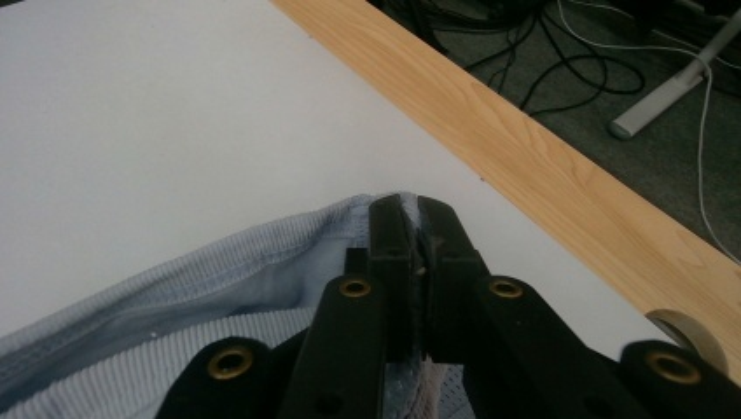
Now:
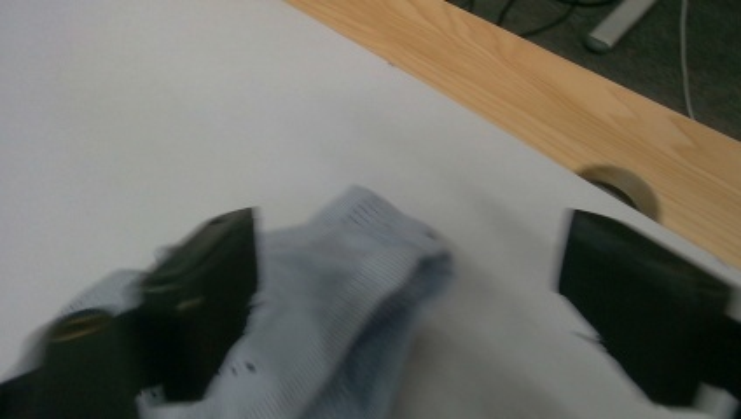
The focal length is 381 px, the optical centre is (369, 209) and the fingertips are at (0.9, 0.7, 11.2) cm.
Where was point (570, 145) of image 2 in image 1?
[641, 284]
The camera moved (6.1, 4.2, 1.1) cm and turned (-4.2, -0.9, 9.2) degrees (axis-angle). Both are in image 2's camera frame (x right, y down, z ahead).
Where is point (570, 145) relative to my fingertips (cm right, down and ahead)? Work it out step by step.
Match in image 1: (641, 284)
Lens distortion: small
Corrected for the turn = (641, 284) rotated by (4.2, 0.9, -9.2) degrees = (654, 211)
Disparity in x = 654 - 570 = 84 px
Pixels from centre = 654 - 369 = 285 px
Depth = (focal length * move right - pixels from centre * move ahead) / disparity = (381 * 6.1 - 285 * 1.1) / 84 = (2324.1 - 313.5) / 84 = 2010.6 / 84 = 23.9 cm
Right of the camera = (x - centre x) * depth / focal length = (570 - 369) * 23.9 / 381 = 12.6 cm
Down from the camera = (y - centre y) * depth / focal length = (145 - 209) * 23.9 / 381 = -4.0 cm
From the fingertips = (right, down, depth) - fingertips = (12.6, -4.0, 23.9) - (0.9, 0.7, 11.2) = (11.7, -4.7, 12.7) cm
Between the fingers? no
